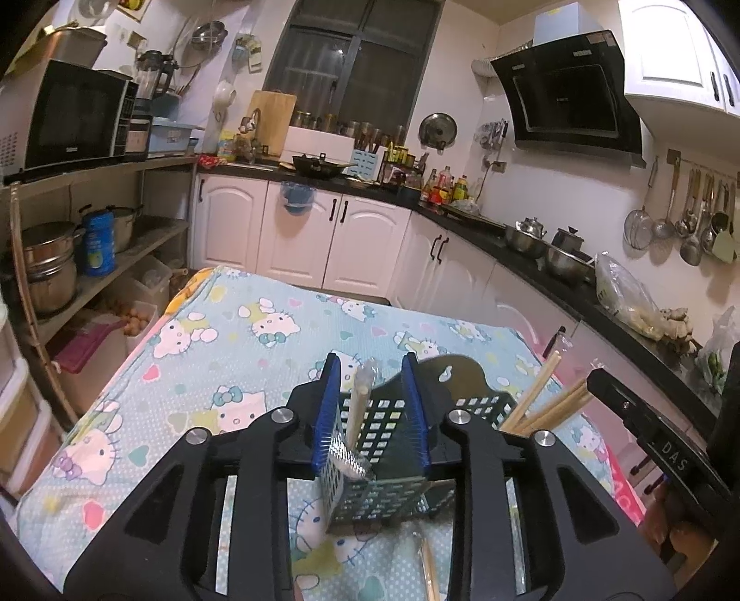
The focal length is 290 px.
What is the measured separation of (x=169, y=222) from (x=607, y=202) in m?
2.137

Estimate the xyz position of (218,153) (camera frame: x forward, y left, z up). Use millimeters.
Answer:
(1587, 1032, 968)

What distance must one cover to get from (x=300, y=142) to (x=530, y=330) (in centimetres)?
183.1

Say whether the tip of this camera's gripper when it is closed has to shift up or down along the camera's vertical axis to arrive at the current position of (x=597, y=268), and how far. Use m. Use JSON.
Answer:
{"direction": "up", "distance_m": 0.098}

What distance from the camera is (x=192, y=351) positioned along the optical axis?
341mm

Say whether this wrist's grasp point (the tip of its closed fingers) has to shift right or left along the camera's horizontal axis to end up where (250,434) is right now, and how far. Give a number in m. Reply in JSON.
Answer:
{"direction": "left", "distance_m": 0.031}

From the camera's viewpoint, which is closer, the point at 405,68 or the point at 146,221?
the point at 146,221

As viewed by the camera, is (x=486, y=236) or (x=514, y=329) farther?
(x=486, y=236)

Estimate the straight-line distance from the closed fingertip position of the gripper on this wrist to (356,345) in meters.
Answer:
0.346

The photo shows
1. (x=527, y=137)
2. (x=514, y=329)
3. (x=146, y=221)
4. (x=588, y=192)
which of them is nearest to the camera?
(x=514, y=329)

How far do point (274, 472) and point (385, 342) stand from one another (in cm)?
45.2

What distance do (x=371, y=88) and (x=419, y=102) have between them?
1.248 ft

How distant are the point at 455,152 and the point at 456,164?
95 mm

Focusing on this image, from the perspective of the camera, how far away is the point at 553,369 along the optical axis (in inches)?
8.41

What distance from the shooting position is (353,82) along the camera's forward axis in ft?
5.658

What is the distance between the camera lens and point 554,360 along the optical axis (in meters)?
0.214

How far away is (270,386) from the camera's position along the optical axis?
0.335 meters

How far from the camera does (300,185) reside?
1372 millimetres

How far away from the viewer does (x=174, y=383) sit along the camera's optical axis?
28.0cm

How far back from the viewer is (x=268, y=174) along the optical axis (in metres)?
1.336

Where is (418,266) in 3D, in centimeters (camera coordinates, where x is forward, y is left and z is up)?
(145.2, -25.1, 14.6)

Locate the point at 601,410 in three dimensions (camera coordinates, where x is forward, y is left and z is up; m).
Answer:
(0.424, -0.499, -0.249)

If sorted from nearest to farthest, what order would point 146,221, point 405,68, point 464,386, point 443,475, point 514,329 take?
point 443,475 → point 464,386 → point 514,329 → point 146,221 → point 405,68

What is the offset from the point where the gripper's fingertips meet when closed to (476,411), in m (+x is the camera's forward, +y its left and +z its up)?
(0.120, -0.105, -0.080)

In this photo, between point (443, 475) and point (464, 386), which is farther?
point (464, 386)

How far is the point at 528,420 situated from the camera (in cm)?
20.5

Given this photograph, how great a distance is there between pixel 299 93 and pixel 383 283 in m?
1.571
